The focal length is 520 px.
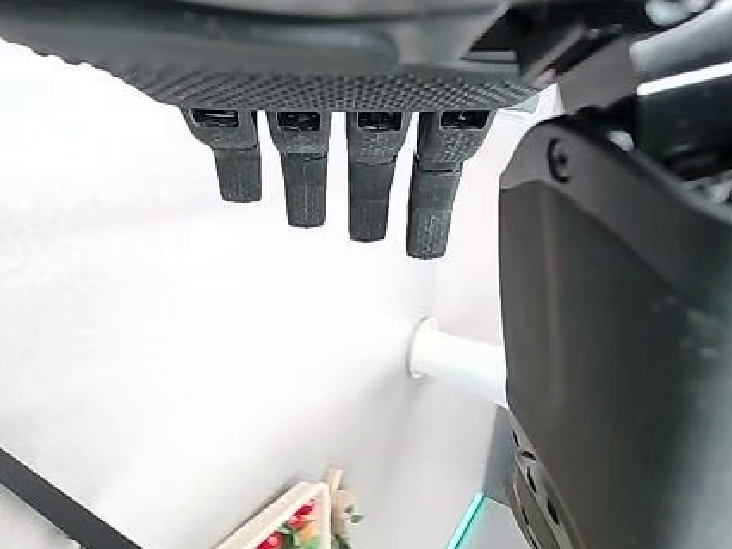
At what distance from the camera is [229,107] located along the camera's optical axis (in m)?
0.092

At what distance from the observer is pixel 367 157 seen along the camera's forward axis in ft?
0.457

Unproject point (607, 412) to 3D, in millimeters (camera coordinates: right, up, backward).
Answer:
(30, -17, -68)

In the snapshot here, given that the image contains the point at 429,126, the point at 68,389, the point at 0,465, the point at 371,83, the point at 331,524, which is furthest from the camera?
the point at 331,524

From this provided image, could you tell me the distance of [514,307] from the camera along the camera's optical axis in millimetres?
84

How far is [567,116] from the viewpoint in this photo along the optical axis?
65 millimetres

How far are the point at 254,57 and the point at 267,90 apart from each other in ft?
0.073

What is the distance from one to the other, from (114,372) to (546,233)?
919mm

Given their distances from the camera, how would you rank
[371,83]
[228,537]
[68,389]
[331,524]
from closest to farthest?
[371,83], [68,389], [228,537], [331,524]

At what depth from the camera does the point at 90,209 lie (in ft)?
2.491

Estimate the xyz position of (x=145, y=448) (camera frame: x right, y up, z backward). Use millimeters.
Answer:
(-412, -326, -952)

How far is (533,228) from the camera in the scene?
0.074m

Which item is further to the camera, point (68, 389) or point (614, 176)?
point (68, 389)

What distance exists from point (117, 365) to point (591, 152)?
0.930 meters

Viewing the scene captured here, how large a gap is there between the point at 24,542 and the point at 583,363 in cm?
96.9

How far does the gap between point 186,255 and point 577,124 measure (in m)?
0.953

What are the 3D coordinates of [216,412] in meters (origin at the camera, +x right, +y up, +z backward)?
(-0.325, -0.299, -1.115)

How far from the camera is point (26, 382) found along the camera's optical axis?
0.721m

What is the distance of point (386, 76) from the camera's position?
71mm

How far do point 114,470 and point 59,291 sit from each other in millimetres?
358

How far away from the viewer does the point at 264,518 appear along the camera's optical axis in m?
1.324

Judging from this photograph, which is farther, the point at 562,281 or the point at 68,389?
the point at 68,389

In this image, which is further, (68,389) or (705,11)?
(68,389)
